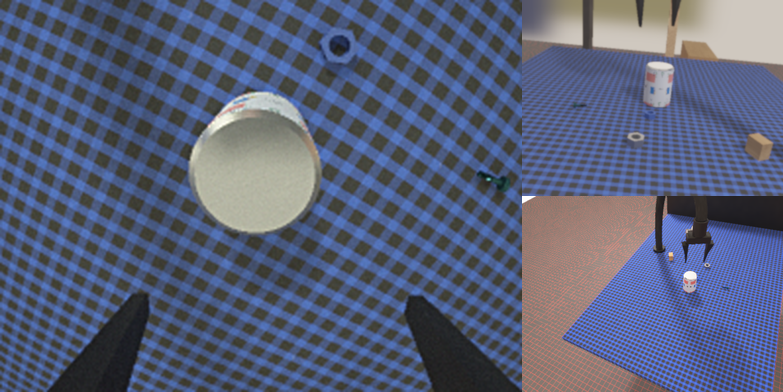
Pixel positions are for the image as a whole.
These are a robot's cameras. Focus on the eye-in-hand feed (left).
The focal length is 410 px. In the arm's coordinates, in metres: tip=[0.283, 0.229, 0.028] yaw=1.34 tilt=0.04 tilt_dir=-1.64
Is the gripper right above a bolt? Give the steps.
Bolt: pixel (499, 183)
Spot straight below the gripper: (277, 202)
Offset right in the image ~ 0.199 m
Offset up in the image ~ -0.013 m, ignoring height (the point only appears above the landing spot because of the viewpoint)
Image right, in the arm's axes = (cos(yaw), sin(yaw)) = (cos(1.34), sin(1.34)) = (0.229, 0.973)
Image up, in the arm's axes = (-sin(yaw), cos(yaw)) = (-0.973, 0.229)
Move = offset right * image right + offset up * image up = 0.199 * (0.229, 0.973) + (-0.013) * (-0.973, 0.229) = (0.058, 0.191) m
Target = tip + move = (0.283, 0.229) + (0.058, 0.191) = (0.341, 0.420) m
Length of the move = sqrt(0.058**2 + 0.191**2) = 0.200 m
Lined up (within 0.02 m)? 0.200 >= 0.02, so no
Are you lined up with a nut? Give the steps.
Nut: pixel (350, 46)
Spot straight below the gripper: (277, 202)
Offset right in the image ~ 0.053 m
Offset up in the image ~ 0.089 m
Image right, in the arm's axes = (cos(yaw), sin(yaw)) = (cos(1.34), sin(1.34)) = (0.229, 0.973)
Image up, in the arm's axes = (-sin(yaw), cos(yaw)) = (-0.973, 0.229)
Move = offset right * image right + offset up * image up = 0.053 * (0.229, 0.973) + 0.089 * (-0.973, 0.229) = (-0.074, 0.072) m
Target = tip + move = (0.283, 0.229) + (-0.074, 0.072) = (0.209, 0.301) m
Length of the move = sqrt((-0.074)**2 + 0.072**2) = 0.103 m
Lined up (within 0.02 m)? 0.103 >= 0.02, so no
